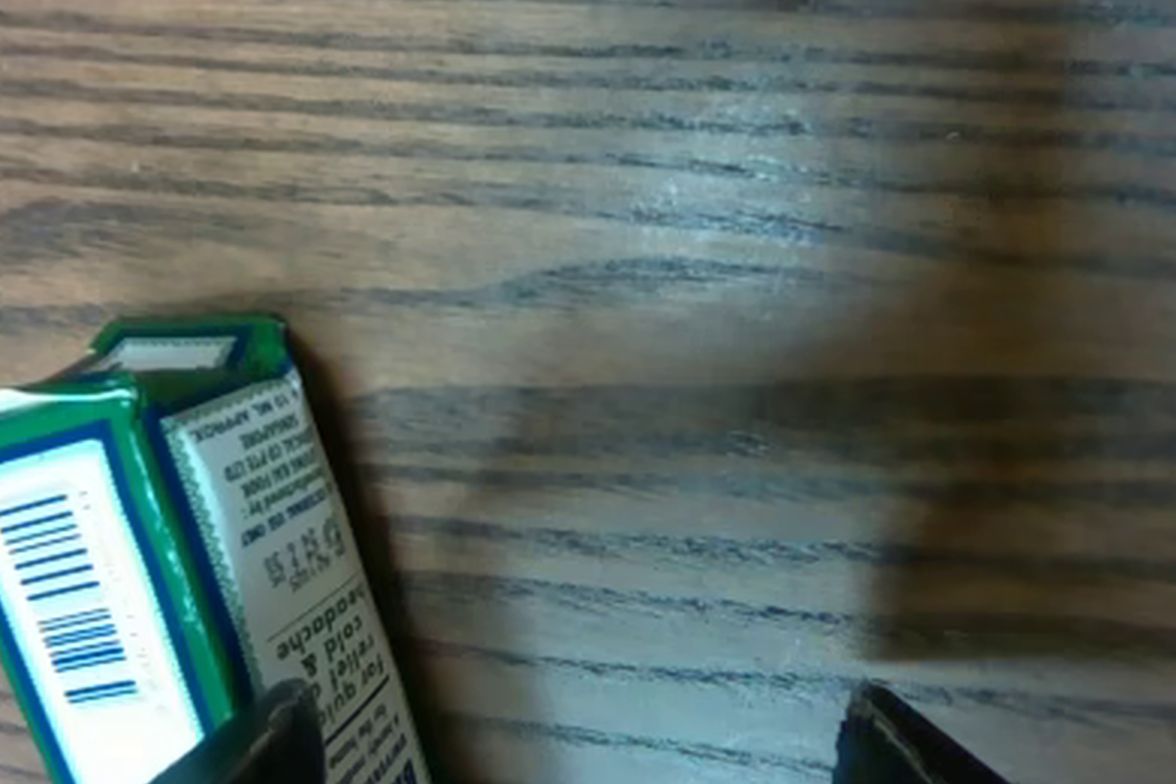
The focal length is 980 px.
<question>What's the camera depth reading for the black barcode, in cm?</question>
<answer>Around 9.7 cm.</answer>
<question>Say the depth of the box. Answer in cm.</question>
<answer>9.3 cm from the camera.</answer>
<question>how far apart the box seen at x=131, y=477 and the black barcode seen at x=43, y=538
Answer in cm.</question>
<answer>approx 1.3 cm</answer>
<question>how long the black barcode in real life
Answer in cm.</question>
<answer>It's about 2.2 cm long.</answer>
